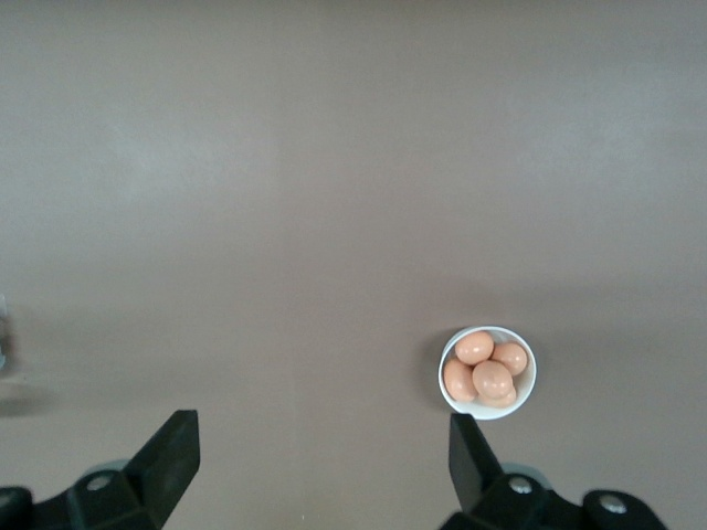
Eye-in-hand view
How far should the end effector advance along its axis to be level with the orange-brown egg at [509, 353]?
13 inches
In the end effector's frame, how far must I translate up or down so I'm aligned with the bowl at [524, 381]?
down 5 inches
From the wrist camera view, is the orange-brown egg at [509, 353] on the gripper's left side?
nope
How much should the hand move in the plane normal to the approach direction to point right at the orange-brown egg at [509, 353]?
right 8 inches, then down 3 inches
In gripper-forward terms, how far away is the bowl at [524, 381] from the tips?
13 inches
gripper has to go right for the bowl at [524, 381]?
yep
